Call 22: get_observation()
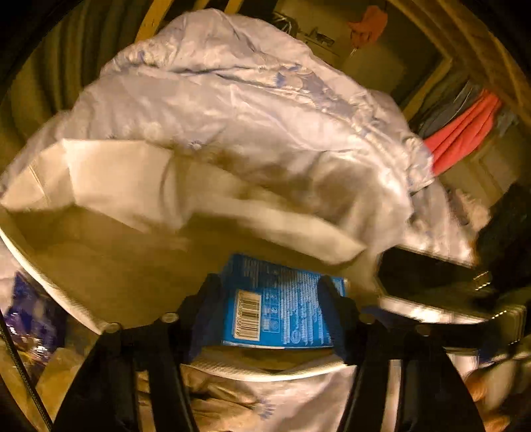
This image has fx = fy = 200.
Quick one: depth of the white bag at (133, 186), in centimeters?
Approximately 17.8cm

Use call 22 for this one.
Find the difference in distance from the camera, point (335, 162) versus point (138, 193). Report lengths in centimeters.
Approximately 17.6cm

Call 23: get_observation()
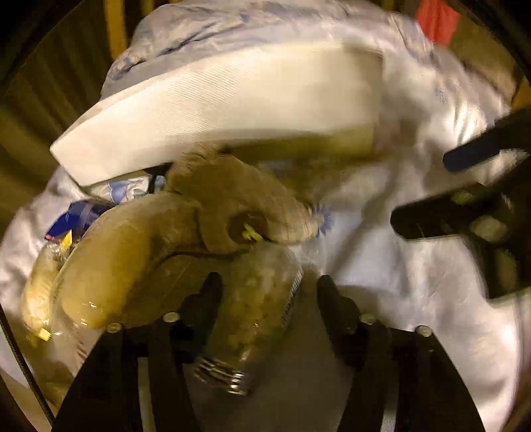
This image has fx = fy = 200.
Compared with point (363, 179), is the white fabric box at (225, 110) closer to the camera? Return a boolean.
True

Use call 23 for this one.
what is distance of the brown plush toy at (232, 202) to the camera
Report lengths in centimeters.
Approximately 9.9cm

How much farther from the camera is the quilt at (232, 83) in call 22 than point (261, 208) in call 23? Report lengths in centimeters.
25.5cm

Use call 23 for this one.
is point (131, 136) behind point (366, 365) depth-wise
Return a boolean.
True

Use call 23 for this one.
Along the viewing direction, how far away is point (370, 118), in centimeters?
Approximately 11.0cm

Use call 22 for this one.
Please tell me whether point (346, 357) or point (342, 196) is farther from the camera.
Point (342, 196)

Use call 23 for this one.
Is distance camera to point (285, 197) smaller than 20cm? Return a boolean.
True

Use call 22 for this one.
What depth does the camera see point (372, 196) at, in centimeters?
Approximately 30.4cm

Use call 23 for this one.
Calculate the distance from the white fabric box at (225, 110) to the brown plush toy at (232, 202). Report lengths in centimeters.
Approximately 5.3cm

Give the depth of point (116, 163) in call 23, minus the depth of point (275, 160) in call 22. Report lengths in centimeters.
-22.5cm

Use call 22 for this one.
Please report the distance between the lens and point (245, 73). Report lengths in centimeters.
Approximately 35.5cm

